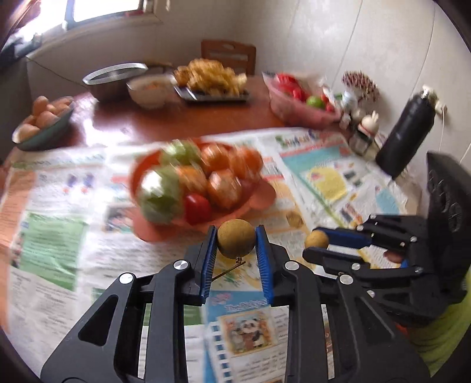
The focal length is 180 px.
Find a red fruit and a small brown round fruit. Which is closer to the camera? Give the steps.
Red fruit: pixel (197, 205), depth ≈ 17.4 cm
Small brown round fruit: pixel (236, 234), depth ≈ 11.0 cm
Comparison: 11.0 < 17.4
Closer: small brown round fruit
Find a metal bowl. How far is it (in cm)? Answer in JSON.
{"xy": [107, 83], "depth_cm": 29.6}
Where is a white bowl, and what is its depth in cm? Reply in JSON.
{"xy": [147, 99], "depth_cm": 31.9}
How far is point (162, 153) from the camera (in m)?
0.205
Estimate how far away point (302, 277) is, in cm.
6.9
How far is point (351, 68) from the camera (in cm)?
62.5
